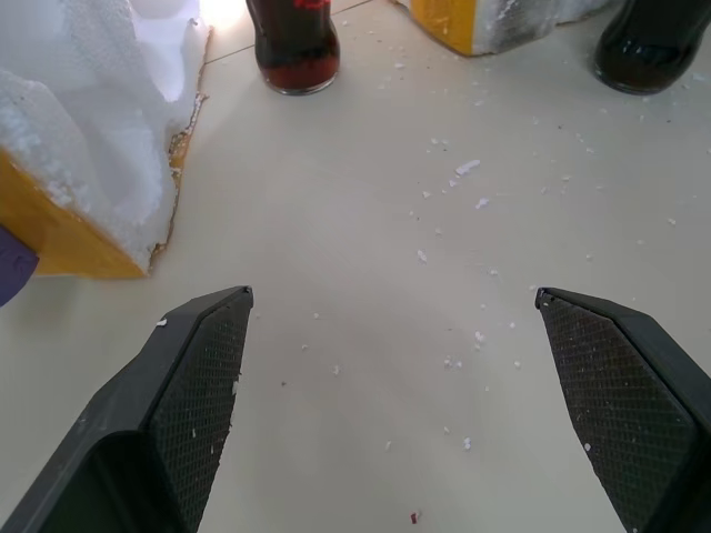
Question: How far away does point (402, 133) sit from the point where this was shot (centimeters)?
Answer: about 26.5 cm

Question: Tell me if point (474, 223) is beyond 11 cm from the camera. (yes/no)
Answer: yes

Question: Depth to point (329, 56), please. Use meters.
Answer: about 0.280 m

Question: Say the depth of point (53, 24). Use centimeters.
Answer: about 16.9 cm

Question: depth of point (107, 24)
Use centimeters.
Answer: about 20.1 cm

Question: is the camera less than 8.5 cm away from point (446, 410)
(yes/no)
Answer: no

